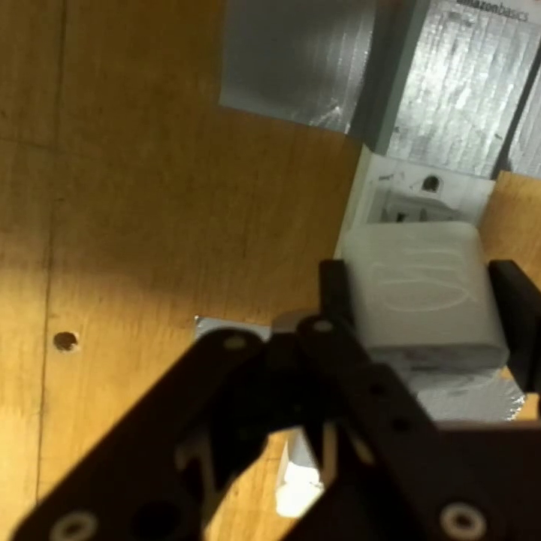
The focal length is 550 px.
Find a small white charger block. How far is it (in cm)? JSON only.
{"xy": [422, 295], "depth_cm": 15.4}
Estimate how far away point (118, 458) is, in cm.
8.4
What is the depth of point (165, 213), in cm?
20.9
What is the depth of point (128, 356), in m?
0.23
